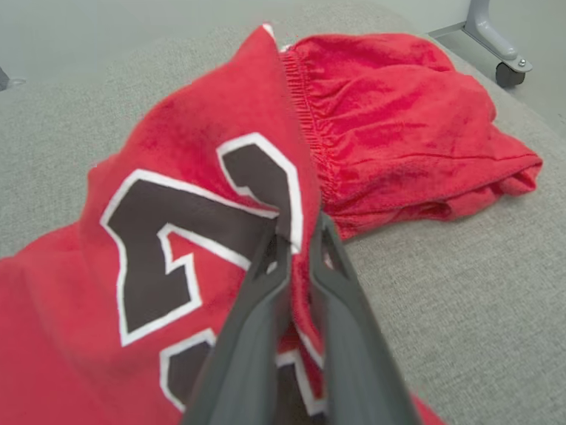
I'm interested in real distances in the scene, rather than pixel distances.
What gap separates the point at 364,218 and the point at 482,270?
0.069 m

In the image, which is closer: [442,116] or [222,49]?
[442,116]

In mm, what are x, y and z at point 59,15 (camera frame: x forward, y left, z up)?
(546, 348, 306)

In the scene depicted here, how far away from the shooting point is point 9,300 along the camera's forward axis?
0.171m

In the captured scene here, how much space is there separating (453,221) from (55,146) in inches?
11.15

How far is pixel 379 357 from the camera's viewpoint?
0.204 ft

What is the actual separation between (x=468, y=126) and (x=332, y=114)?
0.254 ft

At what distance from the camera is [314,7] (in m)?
0.383

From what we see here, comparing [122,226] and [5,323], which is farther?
[5,323]

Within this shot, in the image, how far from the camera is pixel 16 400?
15.6 centimetres

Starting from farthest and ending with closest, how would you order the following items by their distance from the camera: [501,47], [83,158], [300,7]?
[501,47]
[300,7]
[83,158]

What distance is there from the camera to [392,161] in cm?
18.3

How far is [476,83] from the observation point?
0.215m

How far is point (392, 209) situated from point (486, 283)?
0.061 m

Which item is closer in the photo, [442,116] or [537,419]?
[537,419]

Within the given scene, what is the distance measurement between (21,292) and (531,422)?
237mm

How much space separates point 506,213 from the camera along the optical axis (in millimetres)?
210

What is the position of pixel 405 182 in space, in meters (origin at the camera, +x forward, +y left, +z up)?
(0.188, -0.064, 0.016)

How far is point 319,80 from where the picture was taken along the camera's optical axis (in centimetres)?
23.1

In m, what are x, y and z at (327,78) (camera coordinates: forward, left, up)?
(0.233, -0.029, 0.087)

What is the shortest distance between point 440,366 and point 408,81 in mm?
159

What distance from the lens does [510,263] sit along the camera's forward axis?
194 millimetres

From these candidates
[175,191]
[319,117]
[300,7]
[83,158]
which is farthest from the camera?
[300,7]
